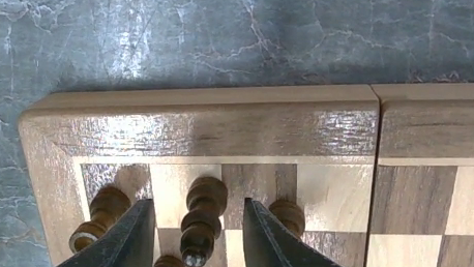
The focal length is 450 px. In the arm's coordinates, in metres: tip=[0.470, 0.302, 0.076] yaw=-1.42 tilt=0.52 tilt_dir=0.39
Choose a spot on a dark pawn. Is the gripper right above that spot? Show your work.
Dark pawn: pixel (207, 193)
Where the gripper would land: (209, 172)
Offset right in the picture ≈ 0.000 m
Offset up in the picture ≈ -0.005 m
Picture right, in the arm's axes = (cos(yaw), sin(yaw)) = (cos(-1.42), sin(-1.42)) = (0.150, -0.989)
Picture up, in the arm's axes = (-sin(yaw), cos(yaw)) = (0.989, 0.150)
Move = offset right × picture right + offset up × picture up = 0.000 × (0.150, -0.989) + (-0.005) × (0.989, 0.150) = (-0.005, -0.001) m
Target = tip + move = (0.470, 0.302) + (-0.005, -0.001) = (0.465, 0.301) m
Length of the move = √((-0.005)² + (-0.001)²) = 0.005 m
Lined up (within 0.02 m)? 0.005 < 0.02, so yes
